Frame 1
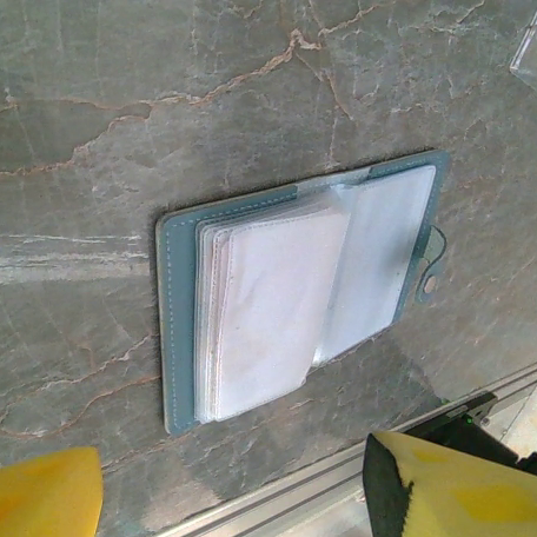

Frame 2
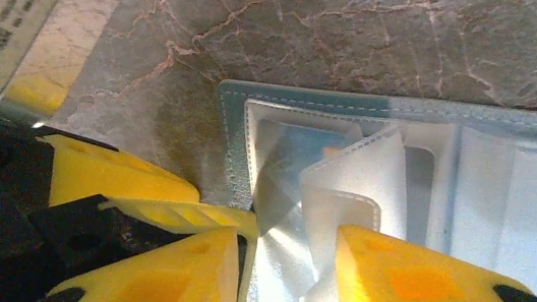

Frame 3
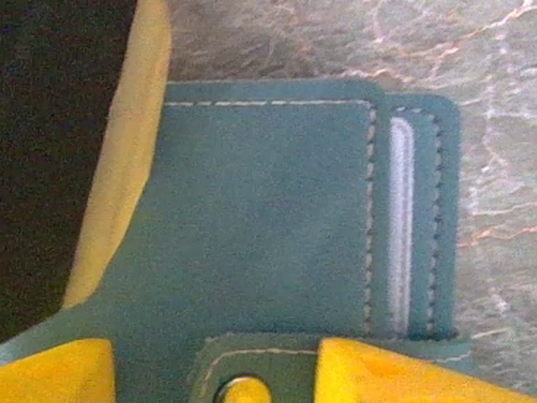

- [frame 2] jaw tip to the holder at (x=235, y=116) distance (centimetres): 5.5
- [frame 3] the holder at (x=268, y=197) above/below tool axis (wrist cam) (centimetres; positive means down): -2.5
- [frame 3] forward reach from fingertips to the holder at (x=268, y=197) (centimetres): 1.1
